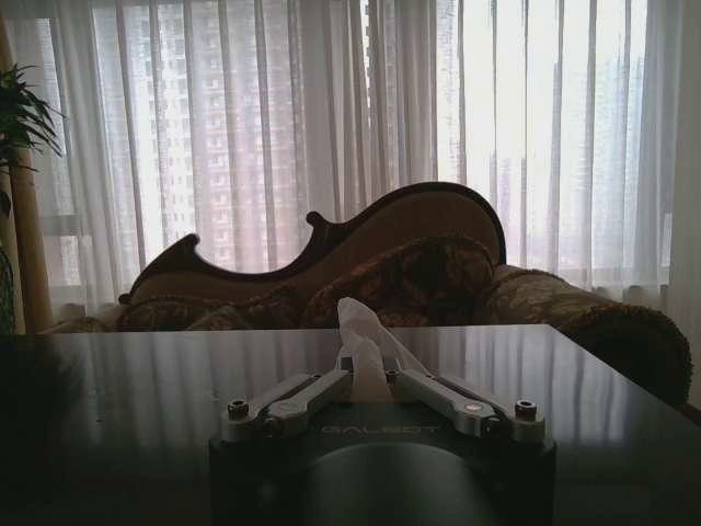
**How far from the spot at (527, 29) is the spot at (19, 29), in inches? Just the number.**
108.4

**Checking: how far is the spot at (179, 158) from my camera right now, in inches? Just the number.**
93.6

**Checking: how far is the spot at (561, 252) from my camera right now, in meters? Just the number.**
2.345

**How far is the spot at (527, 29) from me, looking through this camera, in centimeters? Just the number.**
223.4

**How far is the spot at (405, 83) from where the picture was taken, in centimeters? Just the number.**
231.1

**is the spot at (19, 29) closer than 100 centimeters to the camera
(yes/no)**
no

